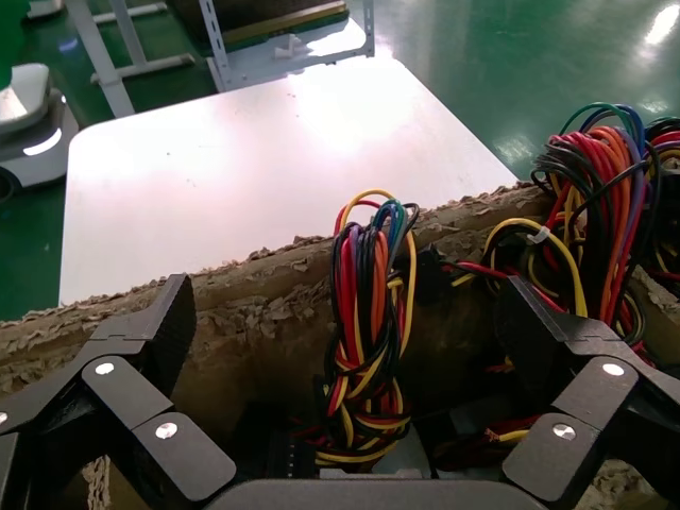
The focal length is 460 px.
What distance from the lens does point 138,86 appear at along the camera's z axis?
2149 mm

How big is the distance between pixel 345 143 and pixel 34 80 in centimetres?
152.6

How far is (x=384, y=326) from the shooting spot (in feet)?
0.473

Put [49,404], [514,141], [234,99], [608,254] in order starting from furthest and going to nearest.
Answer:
[514,141]
[234,99]
[608,254]
[49,404]

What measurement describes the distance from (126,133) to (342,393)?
0.739 m

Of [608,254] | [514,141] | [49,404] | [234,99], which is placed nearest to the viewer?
[49,404]

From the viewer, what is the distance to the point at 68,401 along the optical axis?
0.093 m

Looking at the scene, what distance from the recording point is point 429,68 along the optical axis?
2.052 meters

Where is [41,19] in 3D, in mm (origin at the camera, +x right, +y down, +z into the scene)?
(-1965, -1553, 2938)

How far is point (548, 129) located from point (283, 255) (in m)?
1.763

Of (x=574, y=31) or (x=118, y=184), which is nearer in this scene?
(x=118, y=184)

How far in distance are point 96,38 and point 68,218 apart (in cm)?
84.5

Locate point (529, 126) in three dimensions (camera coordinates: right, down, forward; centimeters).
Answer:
(68.2, -46.3, 171.4)

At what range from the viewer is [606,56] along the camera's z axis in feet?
6.478

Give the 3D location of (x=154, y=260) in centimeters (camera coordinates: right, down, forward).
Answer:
(-22.6, 0.7, 55.2)

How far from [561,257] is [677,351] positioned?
5.9 centimetres

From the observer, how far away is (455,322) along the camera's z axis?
21.8 centimetres

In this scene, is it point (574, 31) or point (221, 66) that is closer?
point (221, 66)

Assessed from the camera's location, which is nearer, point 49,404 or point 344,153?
point 49,404

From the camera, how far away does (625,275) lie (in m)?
0.159

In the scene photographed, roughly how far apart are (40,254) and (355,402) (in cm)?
165.2

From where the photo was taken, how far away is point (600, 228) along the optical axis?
0.149 meters

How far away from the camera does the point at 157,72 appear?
2227mm
